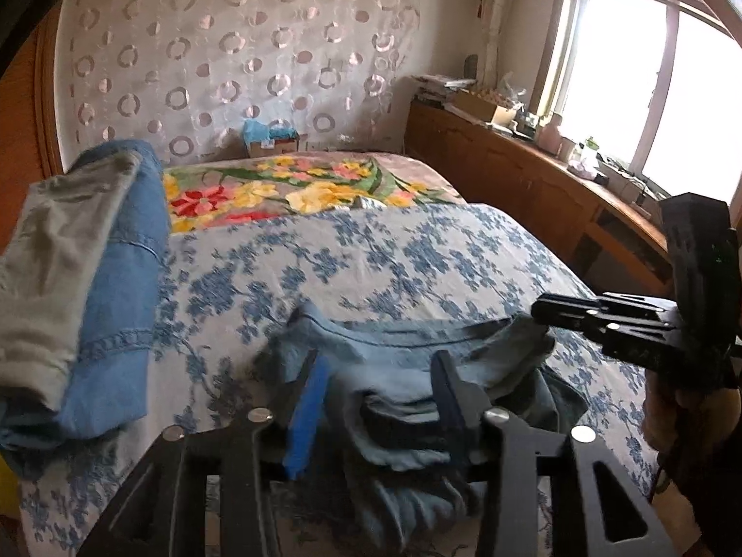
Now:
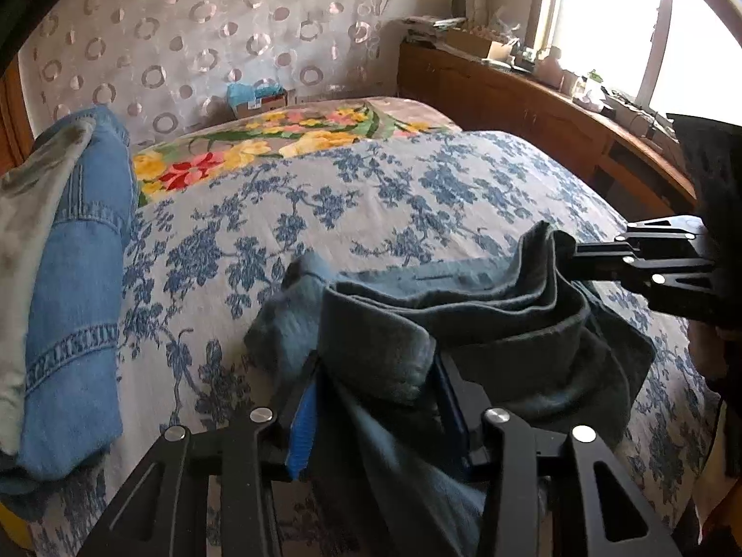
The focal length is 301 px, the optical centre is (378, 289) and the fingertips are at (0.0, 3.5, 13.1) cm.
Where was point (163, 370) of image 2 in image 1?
[181, 374]
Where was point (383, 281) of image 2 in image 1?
[361, 330]
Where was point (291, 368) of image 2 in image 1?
[289, 381]
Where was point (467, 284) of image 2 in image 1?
[427, 338]
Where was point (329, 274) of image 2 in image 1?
[321, 319]
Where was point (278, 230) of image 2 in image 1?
[283, 279]
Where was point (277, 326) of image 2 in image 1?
[280, 352]
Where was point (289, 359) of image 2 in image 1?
[288, 376]
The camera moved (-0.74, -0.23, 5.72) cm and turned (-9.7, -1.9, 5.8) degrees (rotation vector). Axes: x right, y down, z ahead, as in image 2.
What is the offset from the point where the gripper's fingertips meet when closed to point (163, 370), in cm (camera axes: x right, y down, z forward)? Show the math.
In image 1: (181, 374)
Lens distortion: too large to triangulate
Depth ~ 13.9 cm
Right of the camera ~ -12.7 cm
Down from the camera ~ 4.8 cm
Offset = (right, down, depth) - fingertips = (-12.7, 4.8, 13.9) - (0.0, 3.5, 13.1) = (-12.7, 1.3, 0.8) cm
Between the fingers? no
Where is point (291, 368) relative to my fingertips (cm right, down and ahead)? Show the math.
In image 1: (289, 381)
Lens distortion: too large to triangulate
Depth ~ 11.7 cm
Right of the camera ~ -3.6 cm
Down from the camera ~ 3.3 cm
Offset = (right, down, depth) - fingertips = (-3.6, 3.3, 11.7) - (0.0, 3.5, 13.1) = (-3.6, -0.2, -1.4) cm
Between the fingers? maybe
